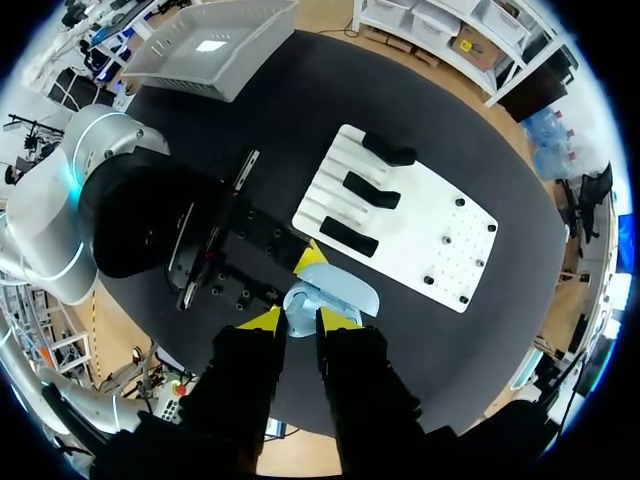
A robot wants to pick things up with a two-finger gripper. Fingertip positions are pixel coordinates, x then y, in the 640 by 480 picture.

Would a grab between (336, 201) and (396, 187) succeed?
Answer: No

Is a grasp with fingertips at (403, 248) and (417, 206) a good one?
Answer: No

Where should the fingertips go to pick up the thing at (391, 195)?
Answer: [[360, 208], [374, 179]]

